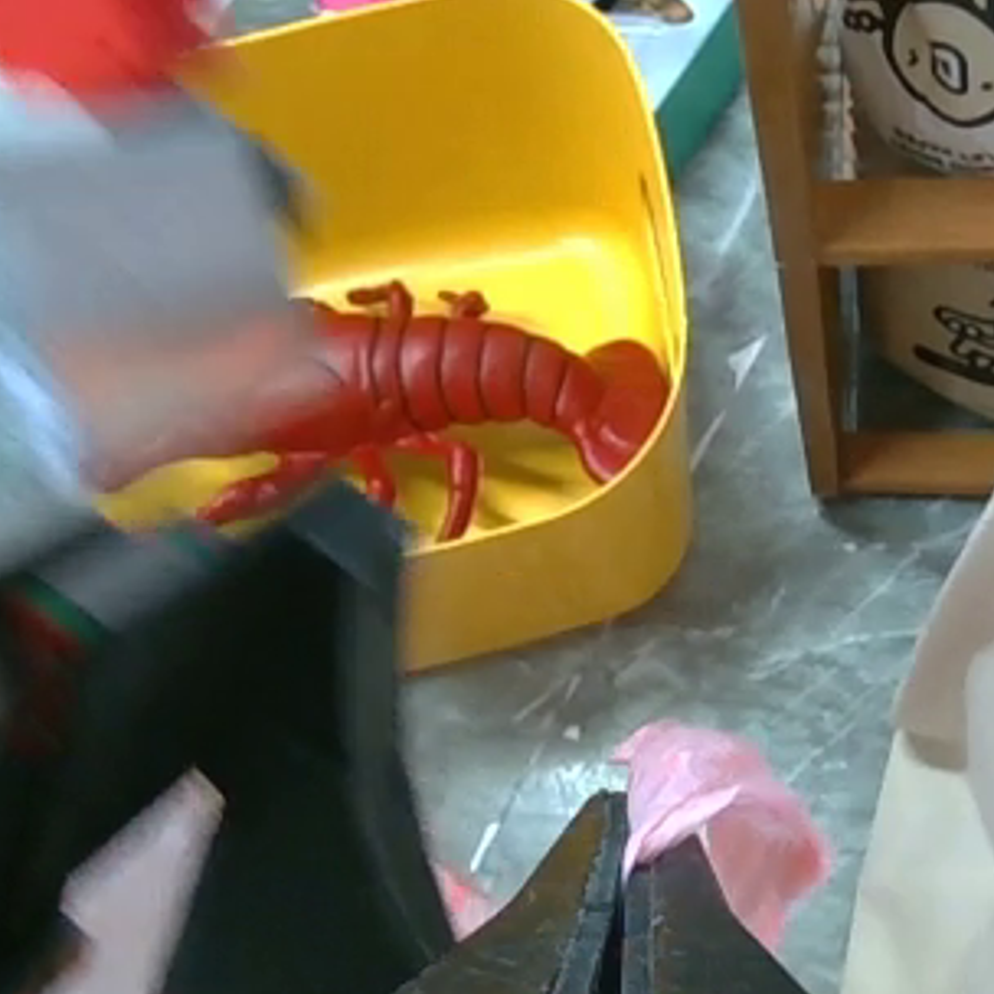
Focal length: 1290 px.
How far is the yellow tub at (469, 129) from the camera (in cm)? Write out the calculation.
Physical size ≈ 22.0 cm
Opposite edges: (388, 3), (613, 613)
Apparent size = sqrt((613 - 388)^2 + (613 - 3)^2) = 650 px
Distance = focal length * physical size / apparent size = 1290 * 22.0 / 650 = 43.7 cm
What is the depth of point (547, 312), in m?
0.516
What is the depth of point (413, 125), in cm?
47.2
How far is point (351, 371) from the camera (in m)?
0.444
